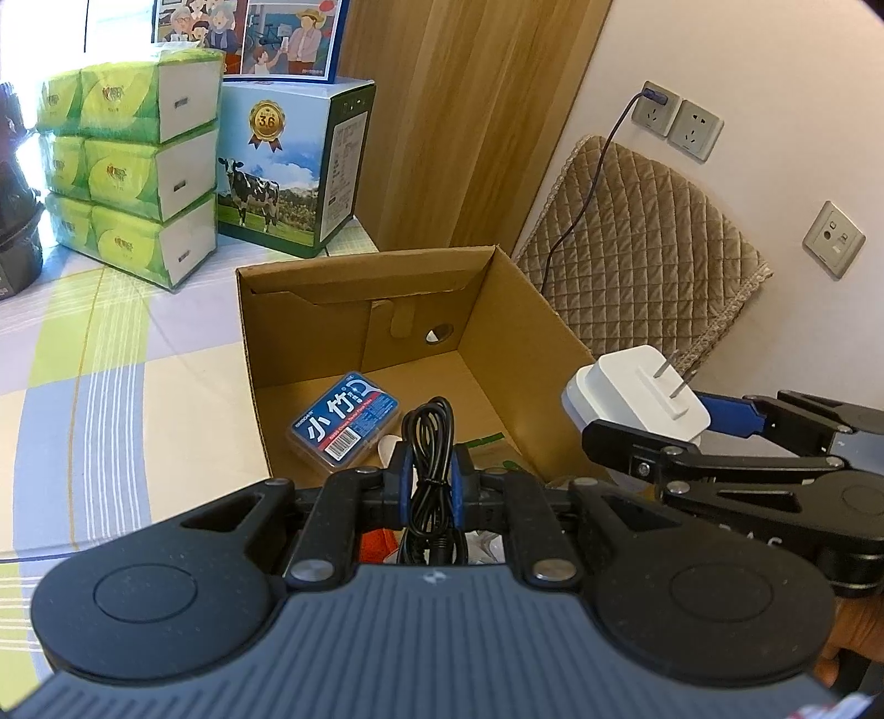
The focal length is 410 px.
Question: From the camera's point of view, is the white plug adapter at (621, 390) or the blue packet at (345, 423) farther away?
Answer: the blue packet

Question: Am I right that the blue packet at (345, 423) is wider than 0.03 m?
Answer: yes

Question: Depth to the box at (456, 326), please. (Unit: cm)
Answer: 39.6 cm

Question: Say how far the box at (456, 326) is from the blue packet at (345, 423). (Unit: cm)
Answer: 15.0 cm

